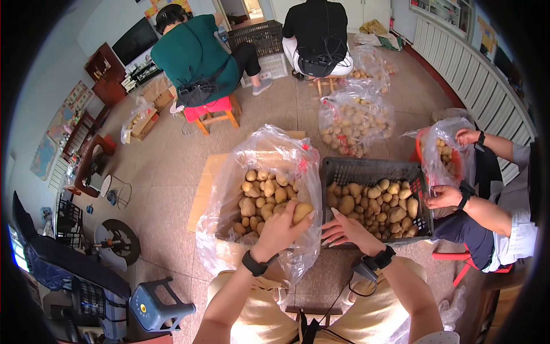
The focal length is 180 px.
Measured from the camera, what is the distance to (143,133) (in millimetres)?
1486

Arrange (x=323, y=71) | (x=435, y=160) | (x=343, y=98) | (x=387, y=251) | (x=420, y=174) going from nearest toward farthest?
1. (x=387, y=251)
2. (x=435, y=160)
3. (x=420, y=174)
4. (x=323, y=71)
5. (x=343, y=98)

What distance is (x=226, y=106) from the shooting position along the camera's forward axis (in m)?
1.02

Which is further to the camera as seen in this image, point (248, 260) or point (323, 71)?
point (323, 71)

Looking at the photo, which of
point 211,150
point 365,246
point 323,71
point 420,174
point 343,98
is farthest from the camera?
point 211,150

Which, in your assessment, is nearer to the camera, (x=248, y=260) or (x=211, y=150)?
(x=248, y=260)

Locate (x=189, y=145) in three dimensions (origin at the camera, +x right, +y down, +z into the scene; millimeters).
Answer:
(-680, -292, 1290)

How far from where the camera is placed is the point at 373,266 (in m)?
0.30

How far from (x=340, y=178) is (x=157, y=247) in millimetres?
1199

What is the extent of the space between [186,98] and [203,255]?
32.82 inches

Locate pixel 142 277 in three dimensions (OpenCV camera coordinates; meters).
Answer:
(-0.912, 0.664, 0.828)

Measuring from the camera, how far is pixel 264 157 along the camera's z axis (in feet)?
2.48

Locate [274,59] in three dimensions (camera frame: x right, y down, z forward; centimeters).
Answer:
(0.3, -106.8, 128.3)

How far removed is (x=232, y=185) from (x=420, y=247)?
1.03 metres

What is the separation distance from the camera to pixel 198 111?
41.35 inches

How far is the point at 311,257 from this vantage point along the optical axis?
1.691 feet

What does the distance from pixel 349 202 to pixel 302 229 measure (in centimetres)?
50.2

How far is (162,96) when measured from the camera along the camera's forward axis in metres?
1.58

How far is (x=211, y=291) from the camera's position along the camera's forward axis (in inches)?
14.07

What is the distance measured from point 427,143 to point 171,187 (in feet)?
5.10

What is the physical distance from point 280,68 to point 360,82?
718mm

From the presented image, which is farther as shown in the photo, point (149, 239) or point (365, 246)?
point (149, 239)

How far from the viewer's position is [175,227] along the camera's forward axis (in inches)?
38.76
